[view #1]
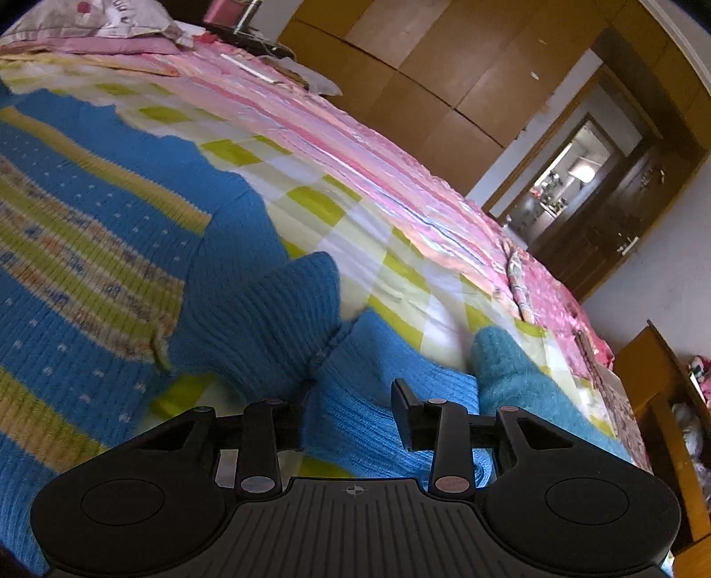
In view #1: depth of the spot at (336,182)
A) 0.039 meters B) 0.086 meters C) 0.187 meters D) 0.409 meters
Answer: D
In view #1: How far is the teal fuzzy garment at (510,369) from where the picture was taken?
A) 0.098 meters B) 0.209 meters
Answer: B
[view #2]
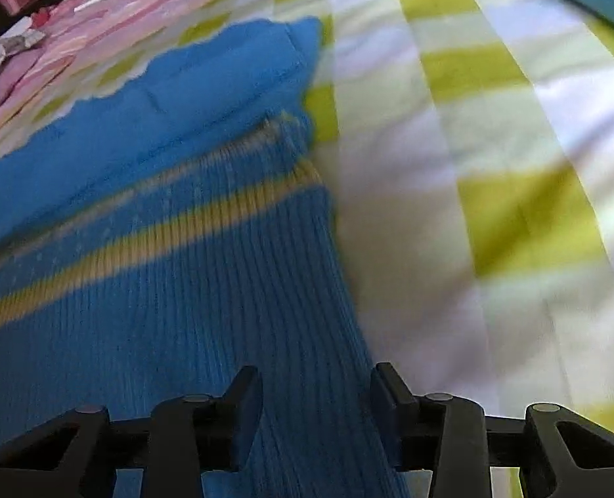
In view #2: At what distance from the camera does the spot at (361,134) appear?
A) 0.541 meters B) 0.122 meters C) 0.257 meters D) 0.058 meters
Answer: C
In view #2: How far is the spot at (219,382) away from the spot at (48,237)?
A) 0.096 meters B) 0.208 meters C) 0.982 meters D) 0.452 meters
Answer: B
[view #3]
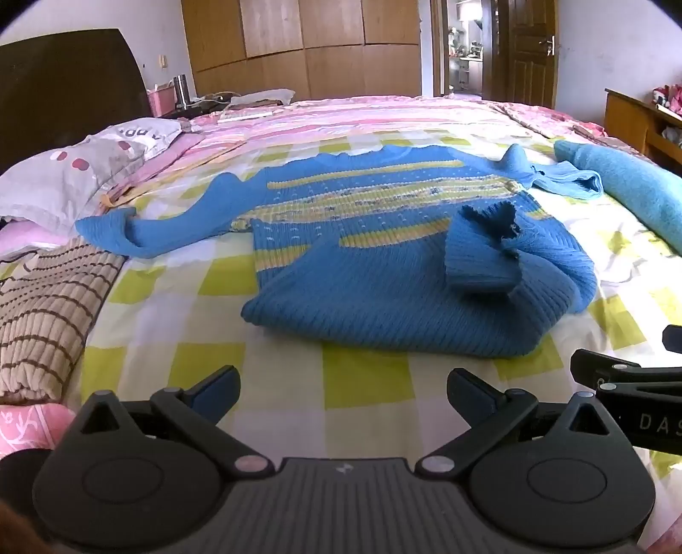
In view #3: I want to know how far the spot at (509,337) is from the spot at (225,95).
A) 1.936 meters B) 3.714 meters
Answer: A
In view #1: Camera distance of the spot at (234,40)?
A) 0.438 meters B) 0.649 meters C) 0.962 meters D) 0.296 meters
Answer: C
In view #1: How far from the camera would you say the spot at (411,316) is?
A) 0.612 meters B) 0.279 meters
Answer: B
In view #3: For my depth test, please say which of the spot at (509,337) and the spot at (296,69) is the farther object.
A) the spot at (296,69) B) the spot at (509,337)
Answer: A
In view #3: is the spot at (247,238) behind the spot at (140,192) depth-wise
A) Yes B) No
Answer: B
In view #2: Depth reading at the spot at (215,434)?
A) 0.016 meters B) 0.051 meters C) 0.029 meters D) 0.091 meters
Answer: D
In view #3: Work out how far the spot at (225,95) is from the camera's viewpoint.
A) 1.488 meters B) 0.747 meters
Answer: A
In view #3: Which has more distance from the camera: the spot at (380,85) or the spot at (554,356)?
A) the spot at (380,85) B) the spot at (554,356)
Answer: A
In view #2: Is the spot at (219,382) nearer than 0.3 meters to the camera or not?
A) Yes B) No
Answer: A
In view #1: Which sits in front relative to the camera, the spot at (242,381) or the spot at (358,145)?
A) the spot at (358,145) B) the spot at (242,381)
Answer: B
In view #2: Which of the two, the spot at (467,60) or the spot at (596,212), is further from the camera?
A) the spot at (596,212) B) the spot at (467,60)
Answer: B
